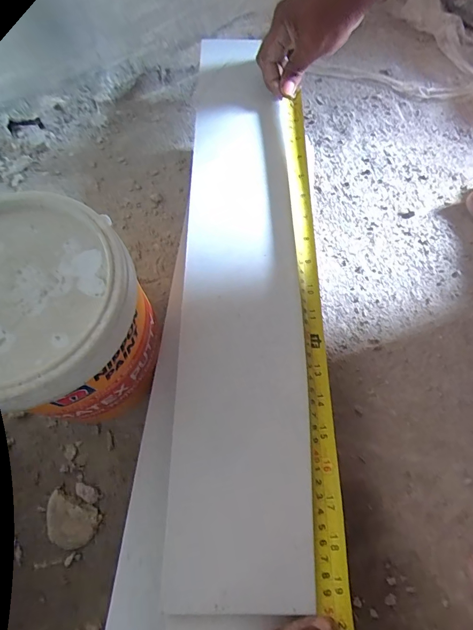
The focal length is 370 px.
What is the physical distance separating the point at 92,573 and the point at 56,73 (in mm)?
556

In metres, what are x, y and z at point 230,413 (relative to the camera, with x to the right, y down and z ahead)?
(-0.005, 0.080, 0.303)

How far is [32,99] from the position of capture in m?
0.478

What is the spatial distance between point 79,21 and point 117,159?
0.146 metres

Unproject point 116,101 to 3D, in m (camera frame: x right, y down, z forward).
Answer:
(-0.171, -0.304, 0.530)

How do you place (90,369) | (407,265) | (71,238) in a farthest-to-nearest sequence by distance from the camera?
1. (407,265)
2. (71,238)
3. (90,369)

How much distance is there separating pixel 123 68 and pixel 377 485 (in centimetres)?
58.6

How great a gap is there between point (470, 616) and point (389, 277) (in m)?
0.317

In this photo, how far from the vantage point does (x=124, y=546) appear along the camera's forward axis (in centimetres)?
29.8

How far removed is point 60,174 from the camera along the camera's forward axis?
1.626 feet

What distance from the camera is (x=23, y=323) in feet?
0.778

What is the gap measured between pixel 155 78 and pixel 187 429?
493mm

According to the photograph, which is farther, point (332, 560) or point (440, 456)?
point (440, 456)

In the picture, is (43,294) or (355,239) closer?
(43,294)

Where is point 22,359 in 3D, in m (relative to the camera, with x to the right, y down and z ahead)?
(-0.130, 0.027, 0.226)

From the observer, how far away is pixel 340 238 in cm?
44.8

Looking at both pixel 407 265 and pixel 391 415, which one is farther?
pixel 407 265

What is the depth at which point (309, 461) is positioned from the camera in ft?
0.936

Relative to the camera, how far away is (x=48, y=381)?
8.61 inches

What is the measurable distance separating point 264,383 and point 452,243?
11.91 inches

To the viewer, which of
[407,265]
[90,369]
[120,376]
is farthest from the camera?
[407,265]

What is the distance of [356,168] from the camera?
1.597ft

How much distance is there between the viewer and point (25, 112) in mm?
487
